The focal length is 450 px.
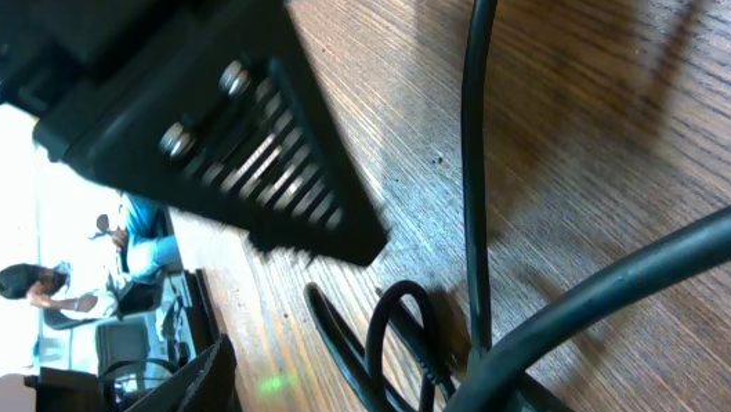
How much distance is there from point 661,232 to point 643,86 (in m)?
0.040

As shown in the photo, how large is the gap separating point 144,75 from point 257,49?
0.027 metres

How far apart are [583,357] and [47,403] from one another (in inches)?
14.23

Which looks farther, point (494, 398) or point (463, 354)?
point (463, 354)

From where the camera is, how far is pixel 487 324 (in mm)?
160

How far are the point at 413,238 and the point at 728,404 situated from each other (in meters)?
0.118

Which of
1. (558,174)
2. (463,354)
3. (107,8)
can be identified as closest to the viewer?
(107,8)

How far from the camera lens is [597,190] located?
0.133 m

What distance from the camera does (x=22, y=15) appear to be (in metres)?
0.089

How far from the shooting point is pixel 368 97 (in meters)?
0.228

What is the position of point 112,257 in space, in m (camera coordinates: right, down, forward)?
(-1.344, 0.276, 2.343)

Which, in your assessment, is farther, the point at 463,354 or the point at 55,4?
the point at 463,354

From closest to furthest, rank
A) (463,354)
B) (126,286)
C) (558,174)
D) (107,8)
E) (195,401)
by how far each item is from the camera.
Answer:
(195,401) < (107,8) < (558,174) < (463,354) < (126,286)

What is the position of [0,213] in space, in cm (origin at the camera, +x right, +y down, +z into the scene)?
(-186.3, 3.9, 222.6)

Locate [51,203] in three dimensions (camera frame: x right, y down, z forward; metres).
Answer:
(-1.624, -0.010, 2.267)

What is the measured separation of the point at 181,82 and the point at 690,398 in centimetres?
14.8

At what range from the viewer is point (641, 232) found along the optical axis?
0.123 m

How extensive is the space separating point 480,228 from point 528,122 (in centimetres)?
4.1

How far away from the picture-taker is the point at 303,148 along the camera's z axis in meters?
0.120

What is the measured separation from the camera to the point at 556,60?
0.472 ft

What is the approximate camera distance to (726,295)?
4.26 inches

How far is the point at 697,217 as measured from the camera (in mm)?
113

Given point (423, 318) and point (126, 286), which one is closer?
point (423, 318)
